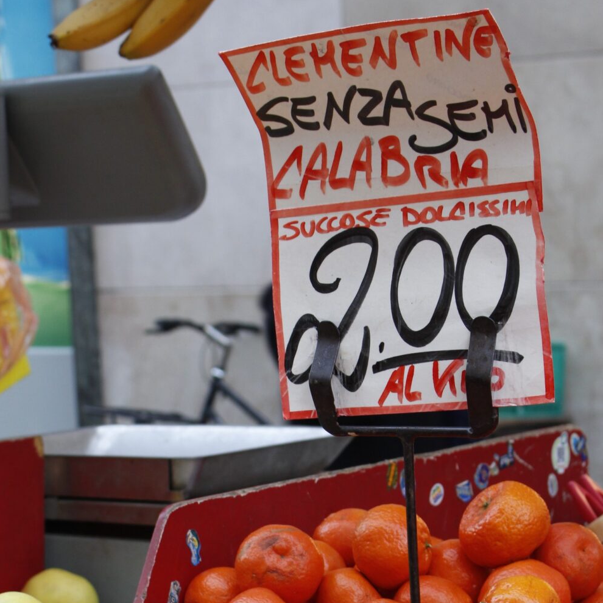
Do you know how wide the blurred price sign at (401, 211) is (cm)? No need to be exact. 17 cm.
Range to the metal rod stand at (408, 438) (cm)? No need to be exact. 116 cm.
What's the real length of the blurred price sign at (401, 211), longest dimension (cm)? No need to be exact. 25 cm.
